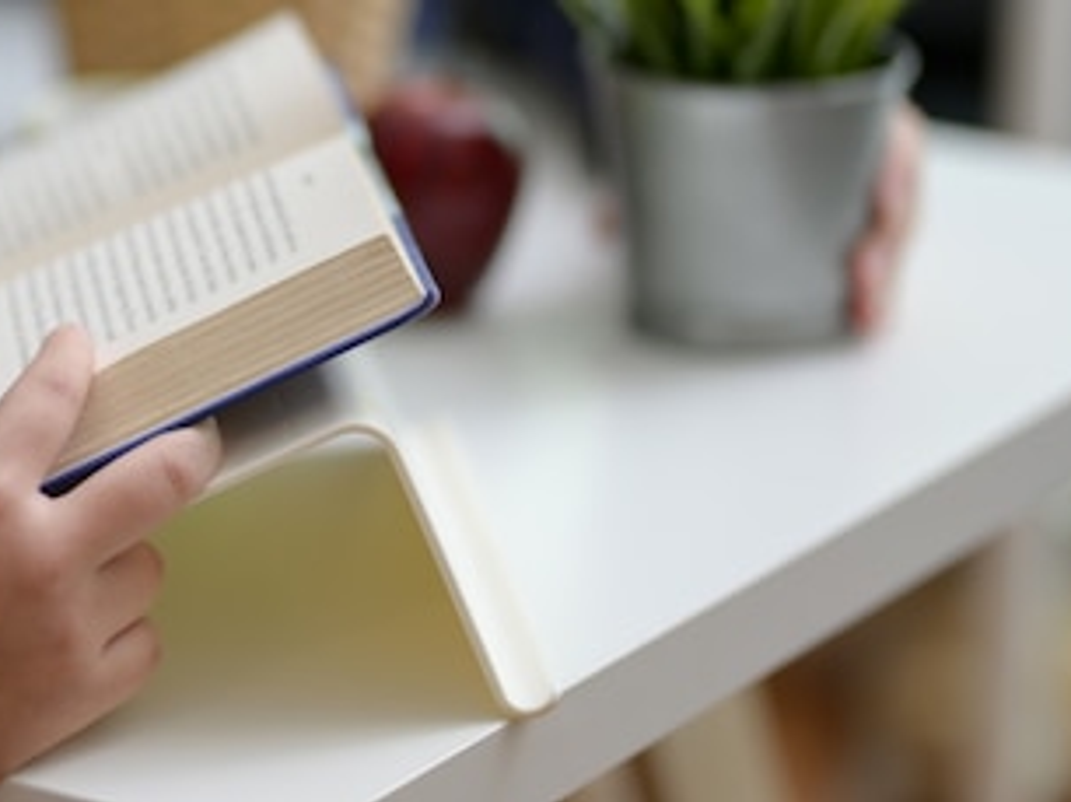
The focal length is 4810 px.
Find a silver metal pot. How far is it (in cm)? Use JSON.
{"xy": [747, 197], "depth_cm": 143.8}
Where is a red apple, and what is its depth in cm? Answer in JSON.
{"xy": [446, 176], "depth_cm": 147.4}
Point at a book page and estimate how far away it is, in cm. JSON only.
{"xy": [5, 341], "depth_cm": 123.9}
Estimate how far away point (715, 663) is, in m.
1.249
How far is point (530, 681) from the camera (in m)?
1.184
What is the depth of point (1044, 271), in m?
1.505
